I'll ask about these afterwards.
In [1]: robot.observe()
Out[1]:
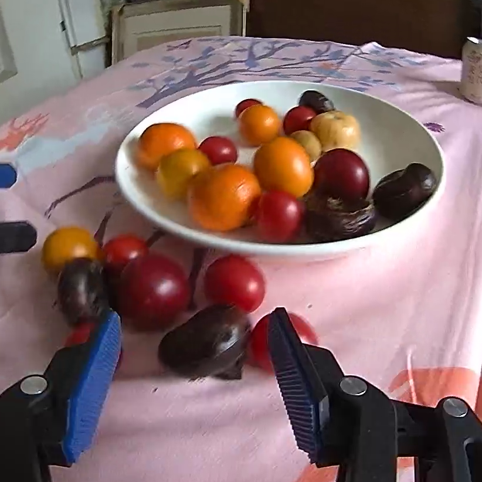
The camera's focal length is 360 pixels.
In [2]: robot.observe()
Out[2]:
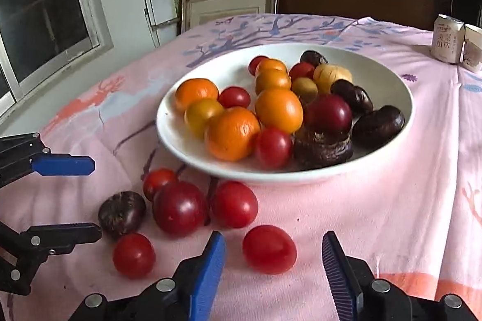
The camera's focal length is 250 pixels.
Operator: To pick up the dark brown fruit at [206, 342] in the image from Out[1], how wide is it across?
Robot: 1.4 in
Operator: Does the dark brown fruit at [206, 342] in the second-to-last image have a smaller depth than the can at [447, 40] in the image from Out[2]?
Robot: yes
